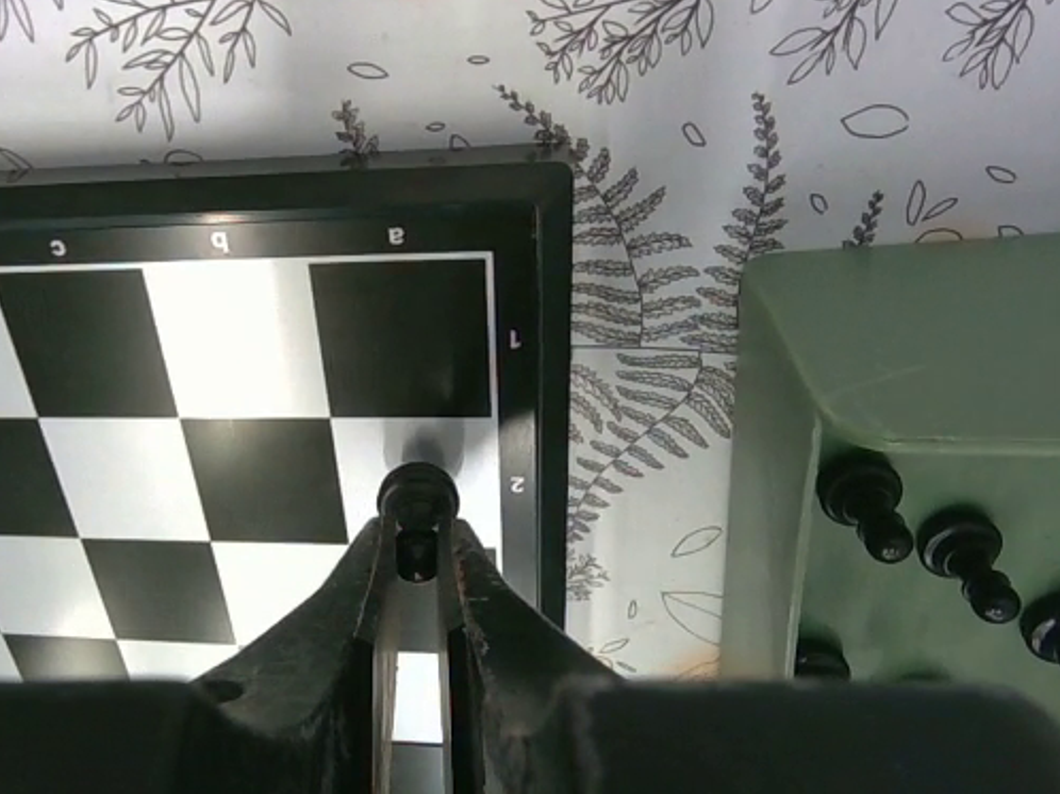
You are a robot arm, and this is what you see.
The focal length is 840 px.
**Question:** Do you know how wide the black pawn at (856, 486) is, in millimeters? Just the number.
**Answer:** 14

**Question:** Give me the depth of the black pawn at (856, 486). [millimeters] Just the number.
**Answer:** 167

